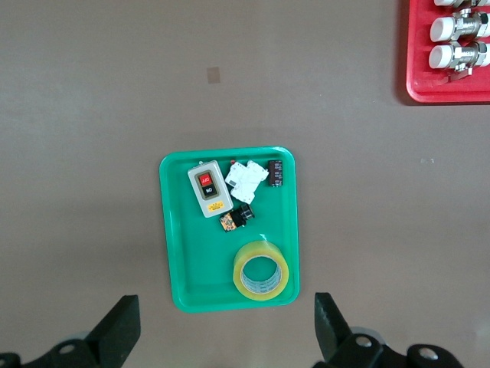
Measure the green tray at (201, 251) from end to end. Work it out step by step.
Physical span ≈ 33.3 cm
Edges: (225, 148), (236, 308)
Span in pixels = sqrt((236 - 225)^2 + (308 - 148)^2) = 160 px
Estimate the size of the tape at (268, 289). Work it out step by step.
Physical span ≈ 12.1 cm
Edges: (246, 244), (272, 298)
Span in pixels = sqrt((272 - 246)^2 + (298 - 244)^2) = 60 px
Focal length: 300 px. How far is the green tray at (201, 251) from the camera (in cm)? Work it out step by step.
Distance = focal length * physical span / span in pixels = 300 * 33.3 / 160 = 62.4 cm
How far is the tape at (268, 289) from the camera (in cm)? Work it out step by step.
Distance = focal length * physical span / span in pixels = 300 * 12.1 / 60 = 60.5 cm
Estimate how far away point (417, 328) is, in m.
0.683
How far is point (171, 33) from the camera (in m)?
0.555
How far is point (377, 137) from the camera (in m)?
0.608
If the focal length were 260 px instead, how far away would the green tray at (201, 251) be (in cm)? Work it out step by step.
Distance = focal length * physical span / span in pixels = 260 * 33.3 / 160 = 54.1 cm
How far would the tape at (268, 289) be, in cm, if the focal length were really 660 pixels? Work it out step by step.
Distance = focal length * physical span / span in pixels = 660 * 12.1 / 60 = 133.1 cm
